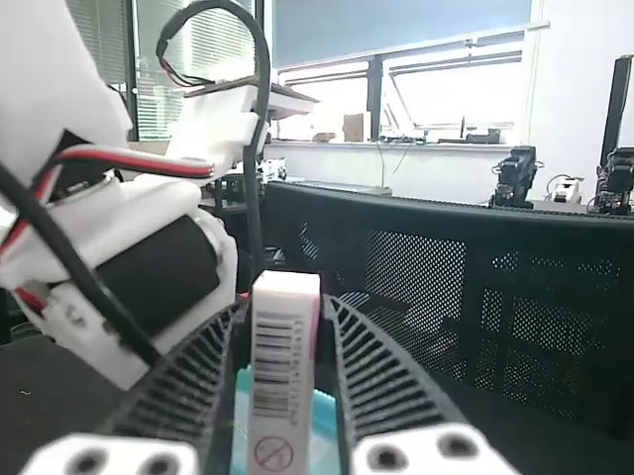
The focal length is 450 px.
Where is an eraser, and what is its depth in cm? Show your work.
Pixel: (282, 376)
Edge pixels: (251, 372), (313, 375)
Size in pixels = √((313 - 251)² + (375 - 372)²) = 62 px
Actual size ≈ 1.7 cm
Depth = focal length × actual size / size in pixels = 450 × 1.7 / 62 = 12.3 cm
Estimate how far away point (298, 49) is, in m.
3.65
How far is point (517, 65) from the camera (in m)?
2.45
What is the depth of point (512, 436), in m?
0.38
